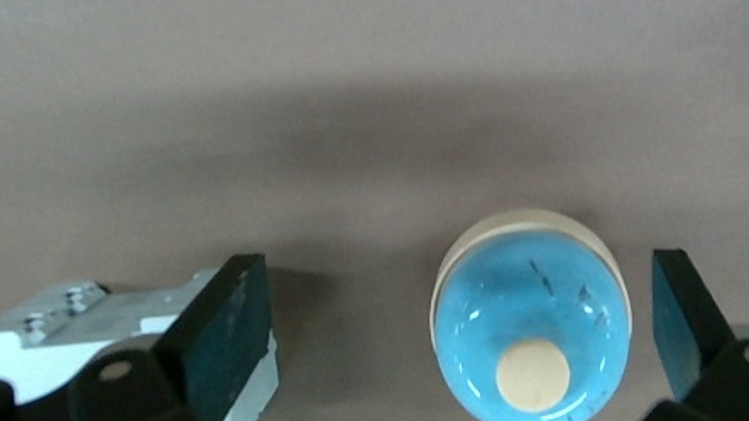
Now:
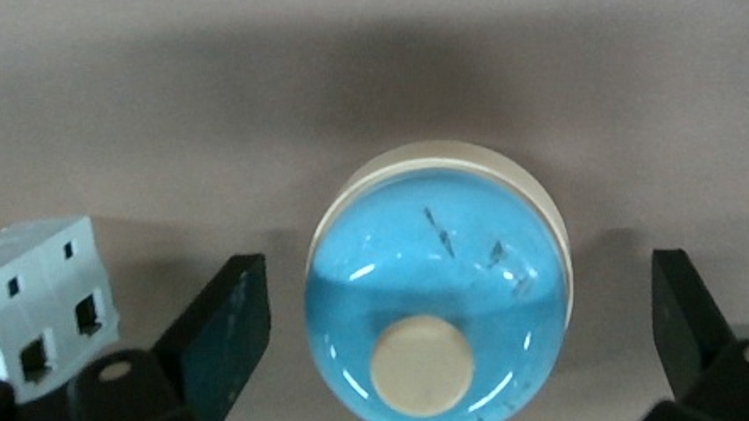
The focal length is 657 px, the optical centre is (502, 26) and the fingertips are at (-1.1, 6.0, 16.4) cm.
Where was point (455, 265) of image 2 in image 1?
[553, 302]
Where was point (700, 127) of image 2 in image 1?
[724, 198]
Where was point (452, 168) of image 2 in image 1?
[545, 230]
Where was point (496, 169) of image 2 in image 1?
[576, 232]
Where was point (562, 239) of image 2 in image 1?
[622, 285]
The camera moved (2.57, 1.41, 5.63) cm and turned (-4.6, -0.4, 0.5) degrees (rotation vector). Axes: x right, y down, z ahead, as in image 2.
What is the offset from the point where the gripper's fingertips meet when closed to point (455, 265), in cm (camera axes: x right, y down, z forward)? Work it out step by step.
Match in image 1: (553, 302)
Lens distortion: small
With the camera's turn undone = (553, 302) rotated by (4.6, 0.4, -0.5) degrees = (558, 242)
Disparity in x = 558 - 455 = 103 px
Pixels from centre = 558 - 502 = 56 px
Depth = (focal length · move right - pixels from centre · move ahead) / disparity = (657 · 2.57 - 56 · 5.63) / 103 = (1688.49 - 315.28) / 103 = 1373.21 / 103 = 13.3 cm
Right of the camera = (x - centre x) · depth / focal length = (455 - 502) · 13.3 / 657 = -1.0 cm
Down from the camera = (y - centre y) · depth / focal length = (265 - 26) · 13.3 / 657 = 4.8 cm
Offset = (right, down, depth) - fingertips = (-1.0, 4.8, 13.3) - (-1.1, 6.0, 16.4) = (0.1, -1.2, -3.1) cm
Would closing now pinch that exact spot? maybe
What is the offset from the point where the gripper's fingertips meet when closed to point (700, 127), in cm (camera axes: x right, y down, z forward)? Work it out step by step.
Match in image 1: (724, 198)
Lens distortion: small
With the camera's turn undone = (724, 198) rotated by (4.6, 0.4, -0.5) degrees = (726, 141)
Disparity in x = 726 - 700 = 26 px
Pixels from centre = 726 - 502 = 224 px
Depth = (focal length · move right - pixels from centre · move ahead) / disparity = (657 · 2.57 - 224 · 5.63) / 26 = (1688.49 - 1261.12) / 26 = 427.37 / 26 = 16.4 cm
Right of the camera = (x - centre x) · depth / focal length = (700 - 502) · 16.4 / 657 = 4.9 cm
Down from the camera = (y - centre y) · depth / focal length = (127 - 26) · 16.4 / 657 = 2.5 cm
Offset = (right, down, depth) - fingertips = (4.9, 2.5, 16.4) - (-1.1, 6.0, 16.4) = (6.0, -3.5, 0.0) cm
Would closing now pinch that exact spot? no
